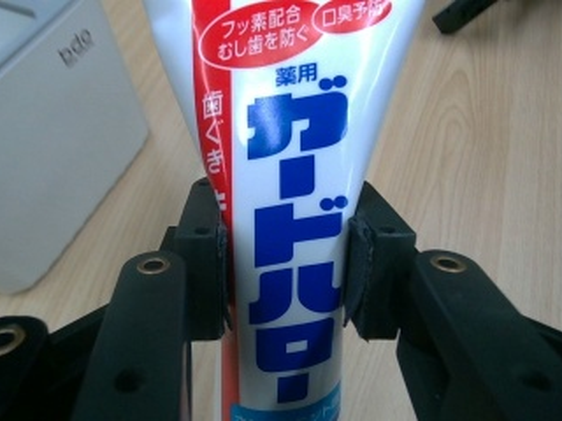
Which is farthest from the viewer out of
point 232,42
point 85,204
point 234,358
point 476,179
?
point 476,179

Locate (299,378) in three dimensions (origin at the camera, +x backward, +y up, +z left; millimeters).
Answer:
(-97, -43, -4)

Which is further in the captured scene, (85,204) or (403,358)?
(85,204)

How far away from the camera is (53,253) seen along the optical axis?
8.25 inches

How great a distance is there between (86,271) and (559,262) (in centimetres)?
26.9

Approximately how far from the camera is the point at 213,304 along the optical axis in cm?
8.2

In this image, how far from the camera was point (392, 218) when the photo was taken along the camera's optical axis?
0.286 feet

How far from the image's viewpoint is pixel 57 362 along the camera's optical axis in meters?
0.062

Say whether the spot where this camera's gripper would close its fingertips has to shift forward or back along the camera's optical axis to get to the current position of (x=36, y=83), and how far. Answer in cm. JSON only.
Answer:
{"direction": "forward", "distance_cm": 4.6}

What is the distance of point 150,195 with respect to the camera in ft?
0.790

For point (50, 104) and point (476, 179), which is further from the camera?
point (476, 179)

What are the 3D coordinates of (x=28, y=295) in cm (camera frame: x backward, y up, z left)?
(-20.9, -4.9, 14.6)

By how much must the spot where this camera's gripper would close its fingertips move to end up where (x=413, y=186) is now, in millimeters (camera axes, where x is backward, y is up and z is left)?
(-135, 17, -82)

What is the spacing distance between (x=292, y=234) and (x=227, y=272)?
18mm

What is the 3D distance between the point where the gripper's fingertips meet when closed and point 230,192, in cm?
3.0

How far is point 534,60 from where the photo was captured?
0.300 meters

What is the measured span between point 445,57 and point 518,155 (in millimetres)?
98

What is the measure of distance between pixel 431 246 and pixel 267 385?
0.525ft

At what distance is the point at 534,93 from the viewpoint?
28.4cm

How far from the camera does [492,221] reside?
235mm

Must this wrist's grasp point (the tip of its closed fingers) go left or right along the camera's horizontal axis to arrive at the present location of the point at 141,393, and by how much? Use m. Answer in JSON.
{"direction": "left", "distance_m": 0.019}

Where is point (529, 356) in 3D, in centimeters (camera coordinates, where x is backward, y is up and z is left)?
(-5.6, -2.1, -3.5)

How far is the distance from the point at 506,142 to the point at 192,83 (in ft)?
0.815

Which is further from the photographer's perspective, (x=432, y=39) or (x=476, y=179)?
(x=432, y=39)

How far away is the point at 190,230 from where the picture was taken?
0.080m

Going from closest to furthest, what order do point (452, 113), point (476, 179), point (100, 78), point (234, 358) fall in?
point (234, 358) → point (100, 78) → point (476, 179) → point (452, 113)

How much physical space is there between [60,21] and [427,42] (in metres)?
0.266
